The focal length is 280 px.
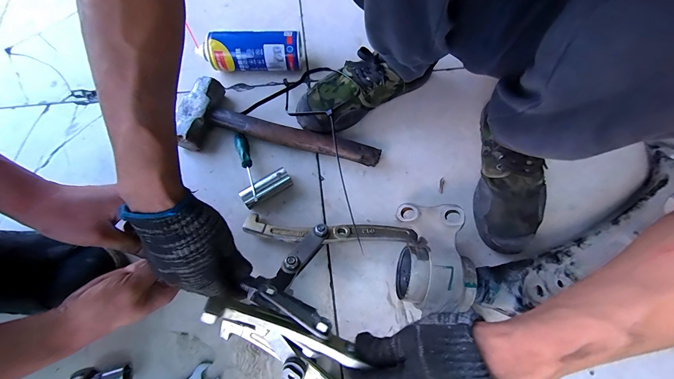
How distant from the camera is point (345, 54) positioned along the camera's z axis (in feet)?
1.906

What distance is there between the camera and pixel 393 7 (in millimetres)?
243

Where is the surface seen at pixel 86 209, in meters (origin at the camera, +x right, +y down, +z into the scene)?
(-0.278, 0.023, 0.315)

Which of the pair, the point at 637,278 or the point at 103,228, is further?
the point at 103,228

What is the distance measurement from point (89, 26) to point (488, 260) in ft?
1.746

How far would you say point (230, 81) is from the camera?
53.5 centimetres

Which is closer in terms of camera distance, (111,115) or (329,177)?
(111,115)

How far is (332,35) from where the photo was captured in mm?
581

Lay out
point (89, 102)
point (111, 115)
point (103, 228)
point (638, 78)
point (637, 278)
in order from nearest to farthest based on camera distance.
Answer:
point (638, 78) < point (637, 278) < point (111, 115) < point (103, 228) < point (89, 102)

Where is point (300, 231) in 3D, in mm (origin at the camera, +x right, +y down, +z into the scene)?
(-55, 63, 421)

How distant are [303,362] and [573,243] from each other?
413 millimetres

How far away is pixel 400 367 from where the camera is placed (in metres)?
0.243

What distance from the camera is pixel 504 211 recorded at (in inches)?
15.92

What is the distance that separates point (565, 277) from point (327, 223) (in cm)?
34.4

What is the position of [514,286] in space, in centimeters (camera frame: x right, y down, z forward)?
(23.1, 12.6, 36.8)

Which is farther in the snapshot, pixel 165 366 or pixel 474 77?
pixel 474 77

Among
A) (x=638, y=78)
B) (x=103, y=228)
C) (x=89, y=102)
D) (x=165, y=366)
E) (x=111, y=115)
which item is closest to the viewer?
(x=638, y=78)

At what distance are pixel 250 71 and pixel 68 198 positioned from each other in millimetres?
351

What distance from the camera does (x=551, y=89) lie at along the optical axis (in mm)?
231

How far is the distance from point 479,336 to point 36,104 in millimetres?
758

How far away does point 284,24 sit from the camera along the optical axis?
23.41 inches

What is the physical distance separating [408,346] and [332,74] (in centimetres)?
42.4

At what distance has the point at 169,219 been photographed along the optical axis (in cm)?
26.5
